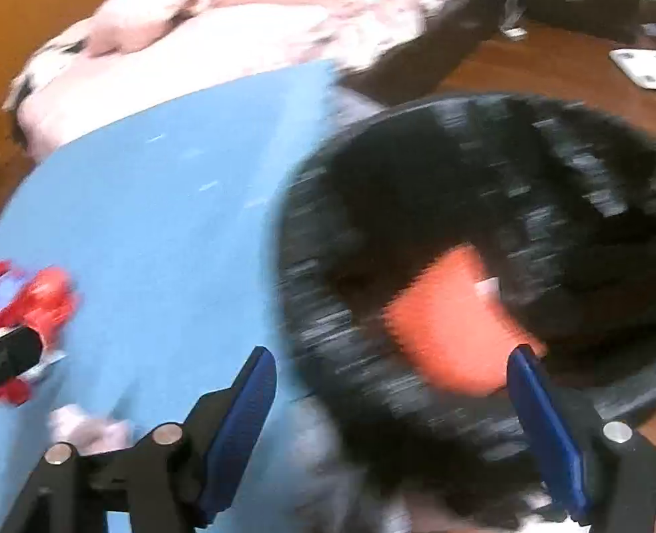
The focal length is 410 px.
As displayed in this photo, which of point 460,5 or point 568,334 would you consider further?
point 460,5

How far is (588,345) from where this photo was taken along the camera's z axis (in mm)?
269

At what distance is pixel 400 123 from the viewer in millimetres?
358

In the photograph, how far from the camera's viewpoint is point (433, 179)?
375 mm

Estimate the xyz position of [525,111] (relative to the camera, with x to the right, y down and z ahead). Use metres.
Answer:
(0.186, -0.149, 0.339)

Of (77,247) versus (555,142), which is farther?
(77,247)

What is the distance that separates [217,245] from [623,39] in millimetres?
1779

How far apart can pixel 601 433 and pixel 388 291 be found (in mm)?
289

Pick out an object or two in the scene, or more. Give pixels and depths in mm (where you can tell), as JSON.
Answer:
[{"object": "black-lined trash bin", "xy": [525, 190], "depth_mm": 370}, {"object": "orange foam net", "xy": [452, 317]}, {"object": "white scale", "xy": [655, 70], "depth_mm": 1018}]

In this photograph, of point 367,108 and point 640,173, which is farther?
point 367,108

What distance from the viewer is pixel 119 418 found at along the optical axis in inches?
10.23

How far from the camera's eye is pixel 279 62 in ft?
2.54

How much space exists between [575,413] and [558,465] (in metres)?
0.01

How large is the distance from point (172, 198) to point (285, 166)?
4.83 inches

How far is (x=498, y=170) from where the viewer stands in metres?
0.37

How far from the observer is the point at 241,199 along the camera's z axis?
14.05 inches

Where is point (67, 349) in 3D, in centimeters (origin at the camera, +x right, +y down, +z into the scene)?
(-24.0, 7.7, 31.5)

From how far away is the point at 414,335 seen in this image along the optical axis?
34.0cm
